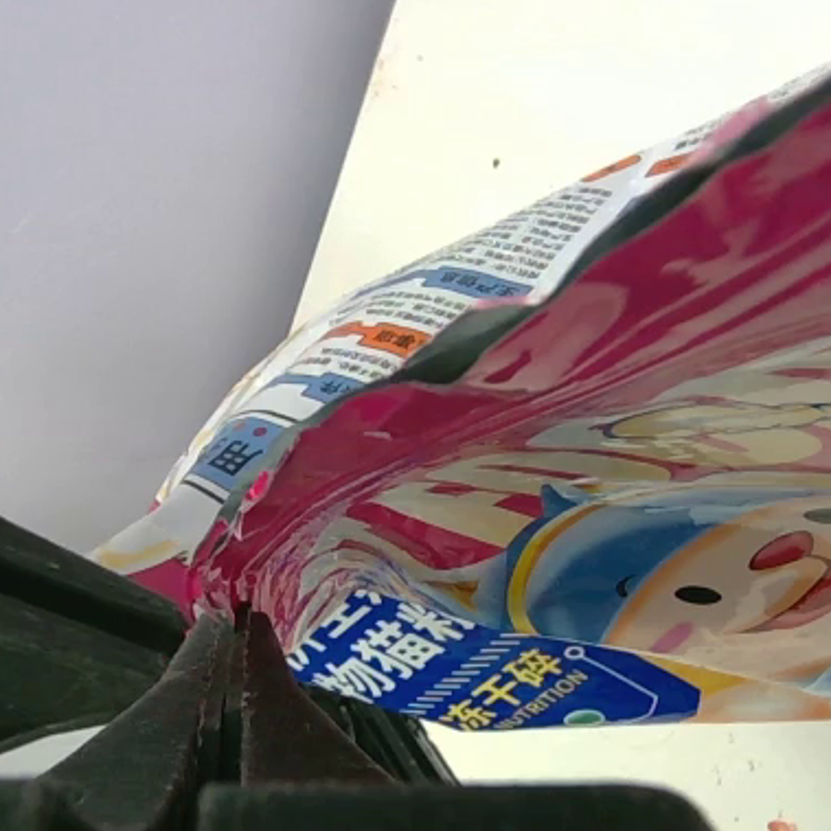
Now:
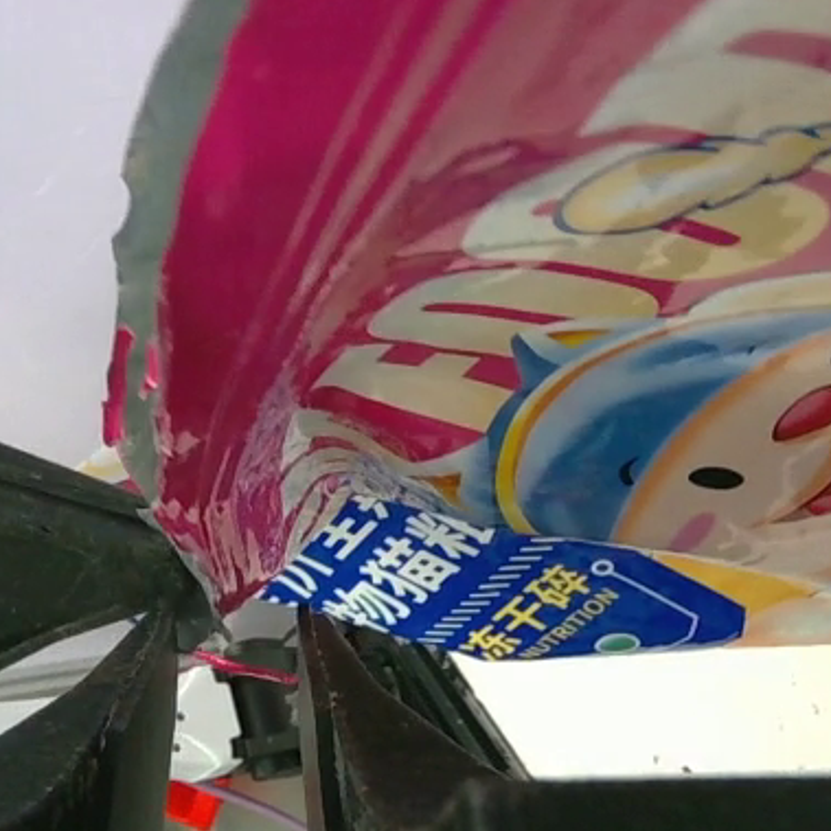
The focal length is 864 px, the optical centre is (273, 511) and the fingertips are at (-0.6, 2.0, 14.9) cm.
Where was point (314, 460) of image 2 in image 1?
[336, 556]
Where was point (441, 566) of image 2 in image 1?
[427, 647]
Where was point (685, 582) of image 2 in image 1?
[650, 668]
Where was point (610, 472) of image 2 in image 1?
[609, 586]
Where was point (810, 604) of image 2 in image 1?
[758, 689]
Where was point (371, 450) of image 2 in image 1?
[395, 557]
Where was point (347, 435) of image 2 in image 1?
[376, 543]
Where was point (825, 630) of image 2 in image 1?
[770, 709]
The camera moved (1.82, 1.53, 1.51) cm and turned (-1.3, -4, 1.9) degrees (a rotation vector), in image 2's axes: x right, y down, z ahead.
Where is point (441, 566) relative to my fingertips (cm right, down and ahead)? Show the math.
Same point in image 1: (427, 647)
Lens distortion: small
Without the rotation = (427, 647) rotated by (1.3, 4, -1.9) degrees = (494, 623)
Disparity in y = 623 - 566 = 57 px
Pixels from centre = 623 - 511 = 112 px
Depth = (focal length * move down - pixels from centre * move ahead) / disparity = (864 * 1.53 - 112 * 1.51) / 57 = (1321.92 - 169.12) / 57 = 1152.8 / 57 = 20.2 cm
Right of the camera = (x - centre x) * depth / focal length = (441 - 273) * 20.2 / 864 = 3.9 cm
Down from the camera = (y - centre y) * depth / focal length = (566 - 511) * 20.2 / 864 = 1.3 cm
Offset = (right, down, depth) - fingertips = (3.9, 1.3, 20.2) - (-0.6, 2.0, 14.9) = (4.5, -0.7, 5.3) cm
Between the fingers? no
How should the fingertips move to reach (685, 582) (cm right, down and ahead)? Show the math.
Same point in image 1: (650, 668)
Lens distortion: small
Without the rotation = (650, 668) rotated by (1.3, 4, -1.9) degrees = (727, 639)
Disparity in y = 639 - 582 = 57 px
Pixels from centre = 639 - 511 = 128 px
Depth = (focal length * move down - pixels from centre * move ahead) / disparity = (864 * 1.53 - 128 * 1.51) / 57 = (1321.92 - 193.28) / 57 = 1128.64 / 57 = 19.8 cm
Right of the camera = (x - centre x) * depth / focal length = (685 - 273) * 19.8 / 864 = 9.4 cm
Down from the camera = (y - centre y) * depth / focal length = (582 - 511) * 19.8 / 864 = 1.6 cm
Offset = (right, down, depth) - fingertips = (9.4, 1.6, 19.8) - (-0.6, 2.0, 14.9) = (10.0, -0.4, 4.9) cm
Between the fingers? no
